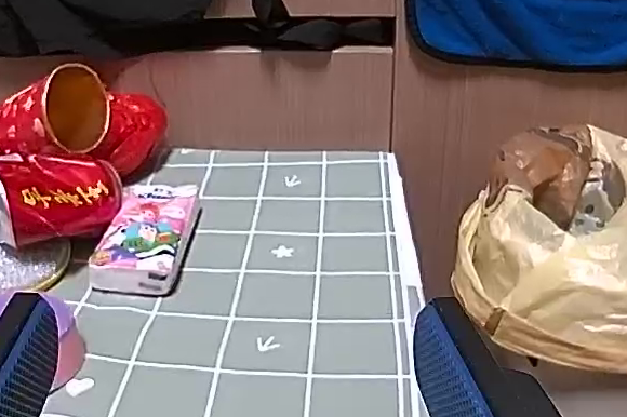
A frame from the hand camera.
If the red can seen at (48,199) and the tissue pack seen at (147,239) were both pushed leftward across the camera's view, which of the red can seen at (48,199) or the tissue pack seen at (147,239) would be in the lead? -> The red can.
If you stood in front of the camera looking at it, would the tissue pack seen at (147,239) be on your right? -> Yes.
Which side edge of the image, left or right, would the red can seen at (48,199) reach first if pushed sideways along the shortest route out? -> Left.
